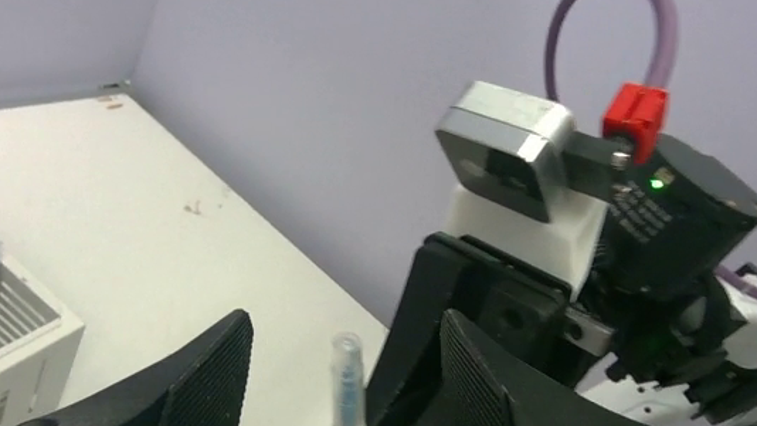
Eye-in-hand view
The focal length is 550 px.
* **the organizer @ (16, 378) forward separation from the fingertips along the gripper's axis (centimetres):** 12.0
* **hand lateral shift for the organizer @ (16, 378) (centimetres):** left by 24.7
